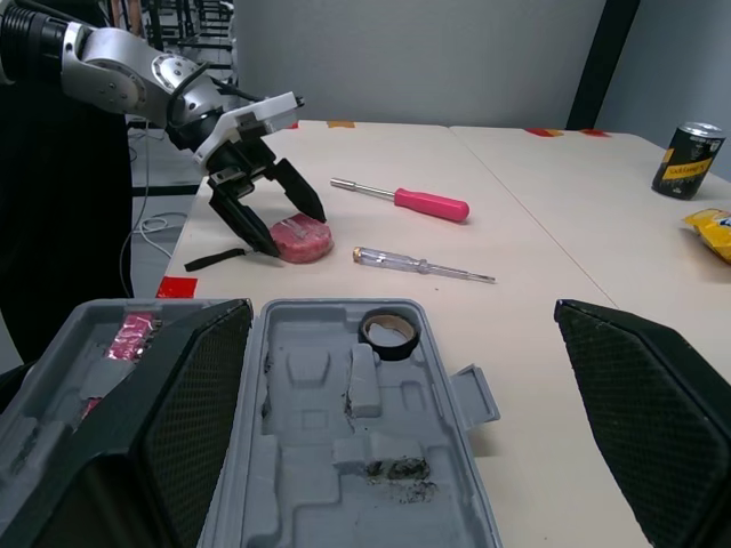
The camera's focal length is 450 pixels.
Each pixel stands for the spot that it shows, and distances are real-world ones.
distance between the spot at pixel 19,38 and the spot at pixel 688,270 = 24.4in
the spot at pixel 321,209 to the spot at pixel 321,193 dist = 3.1in
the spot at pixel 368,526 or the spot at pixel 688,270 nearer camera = the spot at pixel 368,526
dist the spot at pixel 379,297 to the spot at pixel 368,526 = 7.5in
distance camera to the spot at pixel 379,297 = 14.5in
